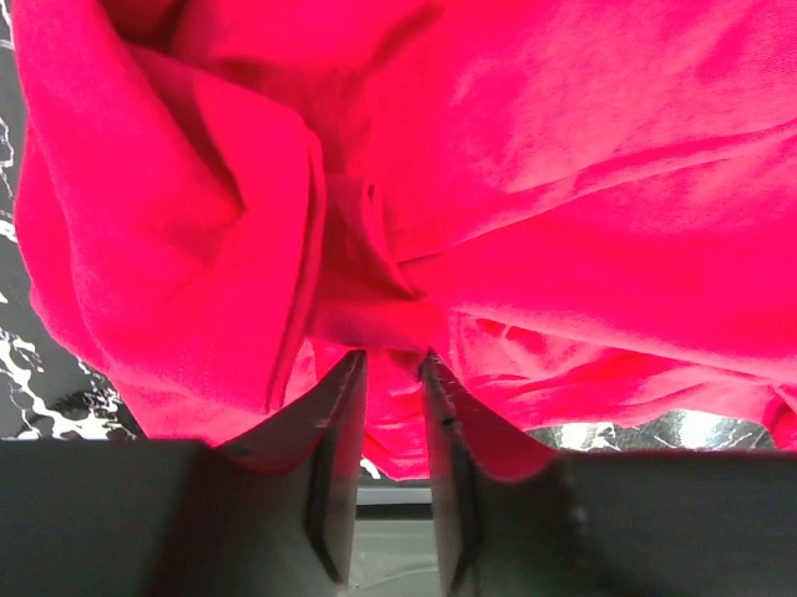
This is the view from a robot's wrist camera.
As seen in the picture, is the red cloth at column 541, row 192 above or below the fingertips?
above
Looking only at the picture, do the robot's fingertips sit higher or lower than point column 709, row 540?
higher
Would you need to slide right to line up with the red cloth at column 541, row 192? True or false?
true
